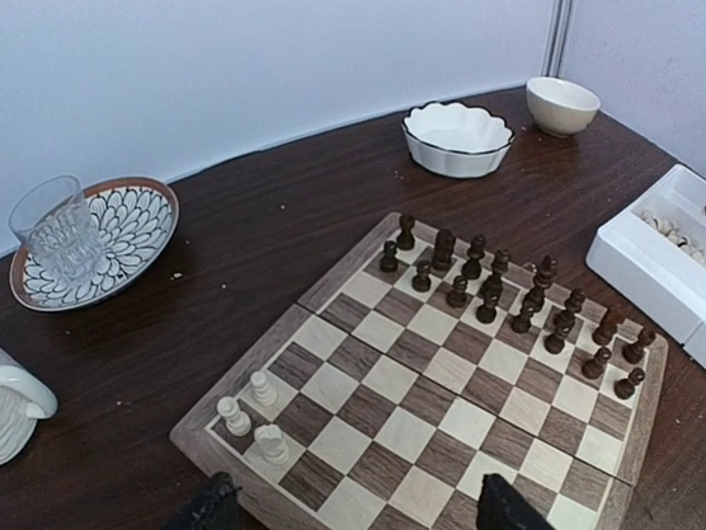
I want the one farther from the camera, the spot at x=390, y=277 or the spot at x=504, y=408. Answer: The spot at x=390, y=277.
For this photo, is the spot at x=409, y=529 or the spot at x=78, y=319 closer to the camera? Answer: The spot at x=409, y=529.
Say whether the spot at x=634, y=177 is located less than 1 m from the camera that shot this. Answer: Yep.
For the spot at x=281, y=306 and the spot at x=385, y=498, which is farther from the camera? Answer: The spot at x=281, y=306.
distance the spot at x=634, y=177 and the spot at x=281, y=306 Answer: Roughly 0.510 m.
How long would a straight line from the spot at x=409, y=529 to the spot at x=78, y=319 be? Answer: Roughly 0.353 m.
